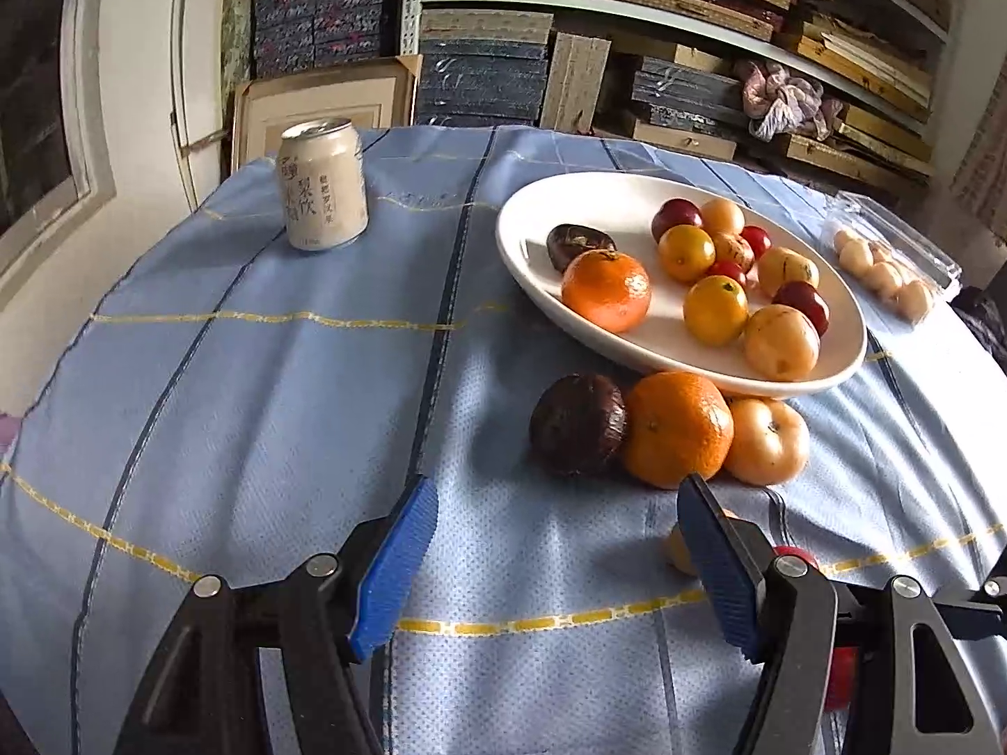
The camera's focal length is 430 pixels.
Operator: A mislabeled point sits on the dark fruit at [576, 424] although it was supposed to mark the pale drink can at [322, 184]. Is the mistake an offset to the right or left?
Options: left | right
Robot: right
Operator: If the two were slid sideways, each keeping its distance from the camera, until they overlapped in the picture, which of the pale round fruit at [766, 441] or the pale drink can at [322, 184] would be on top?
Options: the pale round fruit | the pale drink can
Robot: the pale round fruit
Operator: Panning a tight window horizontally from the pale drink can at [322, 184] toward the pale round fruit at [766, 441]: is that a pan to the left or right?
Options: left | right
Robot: right
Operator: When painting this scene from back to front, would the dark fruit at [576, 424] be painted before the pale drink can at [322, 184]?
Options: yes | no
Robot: no
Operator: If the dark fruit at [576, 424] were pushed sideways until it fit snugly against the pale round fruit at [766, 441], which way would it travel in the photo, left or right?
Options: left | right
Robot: right
